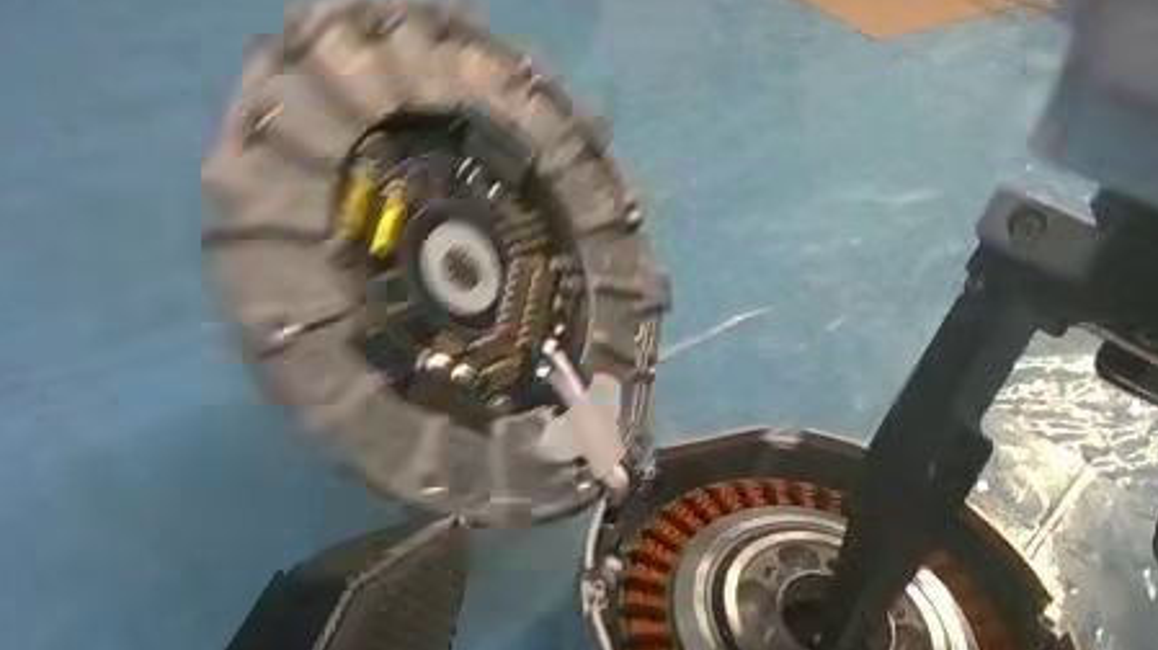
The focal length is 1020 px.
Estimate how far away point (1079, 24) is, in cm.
10.1
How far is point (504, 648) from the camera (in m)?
0.190
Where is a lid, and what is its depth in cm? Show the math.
Pixel: (442, 285)
Edges: (241, 88), (648, 449)
Apparent size = sqrt((648 - 241)^2 + (449 - 88)^2) = 544 px
True size ≈ 8.6 cm
Depth = focal length * true size / apparent size = 1020 * 8.6 / 544 = 16.1 cm
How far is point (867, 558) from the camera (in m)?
0.173
